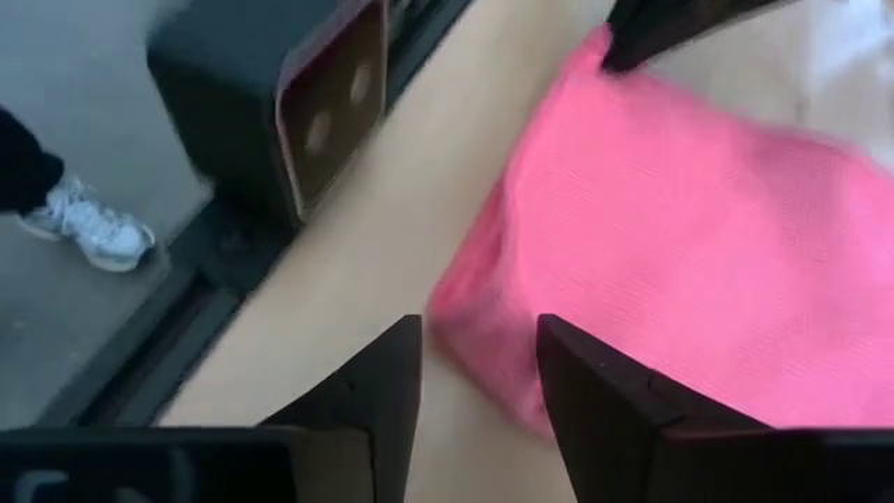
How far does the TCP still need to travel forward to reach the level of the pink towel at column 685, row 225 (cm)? For the fingertips to be even with the pink towel at column 685, row 225, the arm must advance 4.3 centimeters.
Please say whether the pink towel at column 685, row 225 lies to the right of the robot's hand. Yes
